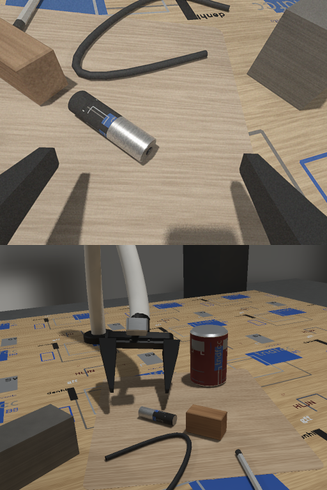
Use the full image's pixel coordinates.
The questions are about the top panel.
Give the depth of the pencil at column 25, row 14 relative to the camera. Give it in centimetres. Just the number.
19.8

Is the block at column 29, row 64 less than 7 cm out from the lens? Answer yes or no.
No

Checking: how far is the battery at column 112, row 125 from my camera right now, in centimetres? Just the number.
12.7

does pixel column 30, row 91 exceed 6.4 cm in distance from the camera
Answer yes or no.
Yes

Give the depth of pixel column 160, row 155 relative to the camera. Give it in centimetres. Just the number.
13.8

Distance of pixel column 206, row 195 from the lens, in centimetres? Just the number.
12.7

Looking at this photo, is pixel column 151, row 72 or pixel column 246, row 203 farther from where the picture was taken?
pixel column 151, row 72

